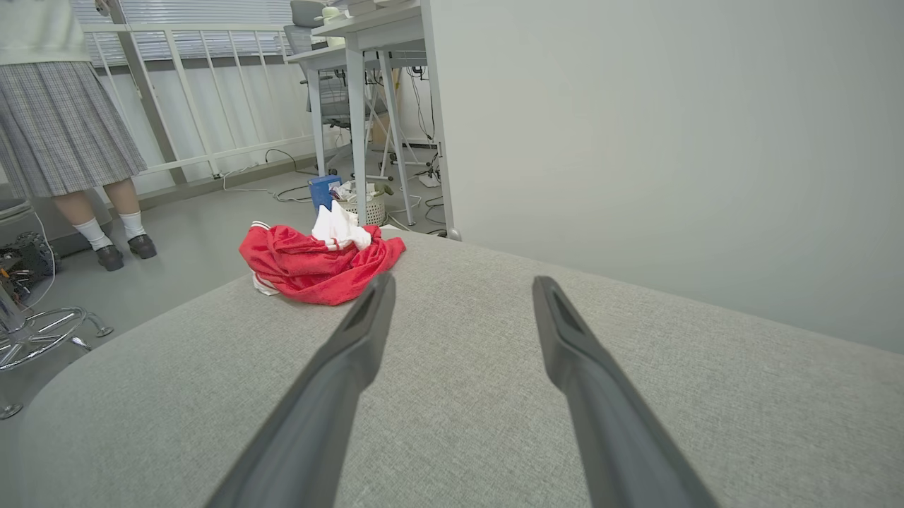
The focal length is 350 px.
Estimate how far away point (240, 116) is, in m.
2.749
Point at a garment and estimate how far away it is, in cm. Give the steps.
Pixel: (321, 276)
Opposite edges: (247, 262), (391, 266)
Size in the image = √((391 − 247)² + (266 − 262)²) = 144 px
Actual size ≈ 17.0 cm
Depth = focal length × actual size ÷ size in the image = 350 × 17.0 ÷ 144 = 41.3 cm
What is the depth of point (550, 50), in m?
0.538
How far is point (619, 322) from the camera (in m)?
0.311
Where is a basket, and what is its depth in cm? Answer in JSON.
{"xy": [378, 205], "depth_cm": 161.1}
